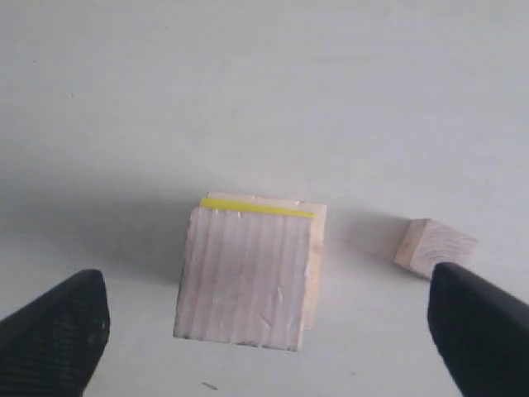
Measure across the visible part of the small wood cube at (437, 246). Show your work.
Actual size ≈ 4.0 cm
Edge pixels: (424, 276), (446, 227)
Size in the image = sqrt((446 - 424)^2 + (276 - 227)^2) = 54 px
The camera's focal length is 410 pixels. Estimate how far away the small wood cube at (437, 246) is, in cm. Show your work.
Depth = focal length * actual size / size in the image = 410 * 4.0 / 54 = 30.4 cm
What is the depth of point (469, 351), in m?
0.10
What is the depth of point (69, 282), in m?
0.11
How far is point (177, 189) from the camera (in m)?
0.35
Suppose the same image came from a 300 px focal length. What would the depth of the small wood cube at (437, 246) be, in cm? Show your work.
Depth = focal length * actual size / size in the image = 300 * 4.0 / 54 = 22.2 cm
